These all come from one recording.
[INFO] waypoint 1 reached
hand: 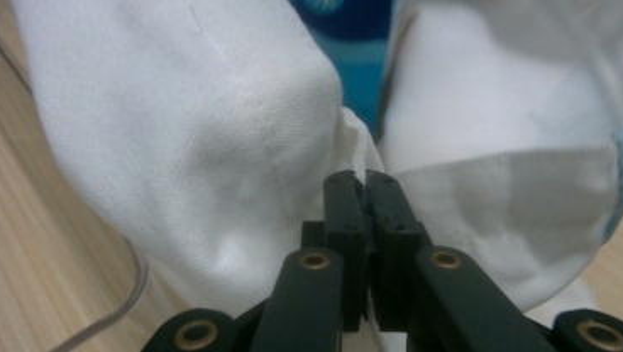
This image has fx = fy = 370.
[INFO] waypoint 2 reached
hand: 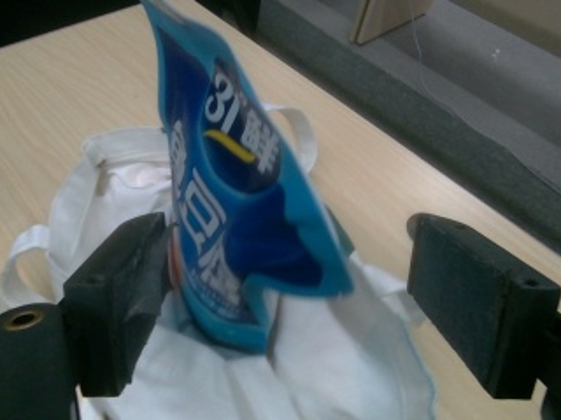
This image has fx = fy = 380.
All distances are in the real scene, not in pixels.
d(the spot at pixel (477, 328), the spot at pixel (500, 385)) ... 1.1 centimeters
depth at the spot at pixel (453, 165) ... 117.8 centimeters
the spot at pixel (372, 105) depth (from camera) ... 129.0 centimeters
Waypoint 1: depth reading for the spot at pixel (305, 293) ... 6.1 centimeters
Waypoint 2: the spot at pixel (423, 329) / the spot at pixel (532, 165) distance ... 110.5 centimeters
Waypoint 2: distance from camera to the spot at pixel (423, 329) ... 34.7 centimeters
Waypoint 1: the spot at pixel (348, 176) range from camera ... 10.5 centimeters
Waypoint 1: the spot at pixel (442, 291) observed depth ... 6.1 centimeters
